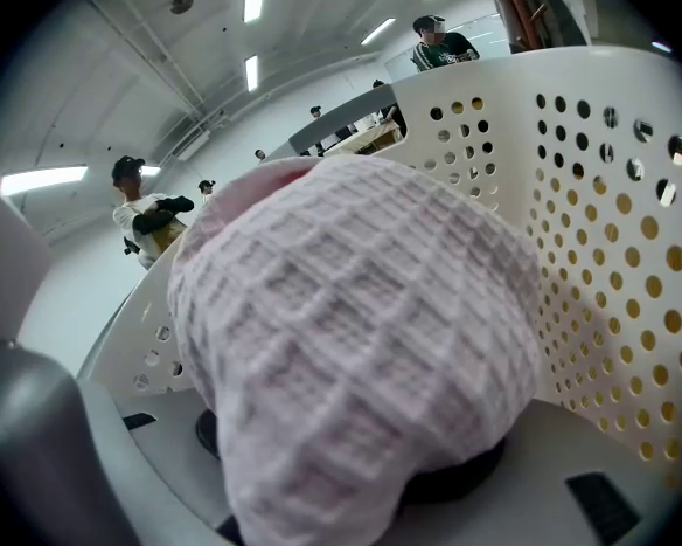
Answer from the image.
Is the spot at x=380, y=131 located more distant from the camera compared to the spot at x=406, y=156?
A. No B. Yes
B.
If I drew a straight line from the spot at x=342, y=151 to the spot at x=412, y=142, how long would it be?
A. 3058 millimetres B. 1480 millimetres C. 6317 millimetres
A.
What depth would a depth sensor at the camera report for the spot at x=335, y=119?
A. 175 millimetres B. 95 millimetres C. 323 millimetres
B.
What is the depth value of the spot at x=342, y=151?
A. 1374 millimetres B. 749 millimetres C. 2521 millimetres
C.
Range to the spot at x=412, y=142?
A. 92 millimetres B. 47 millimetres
A.
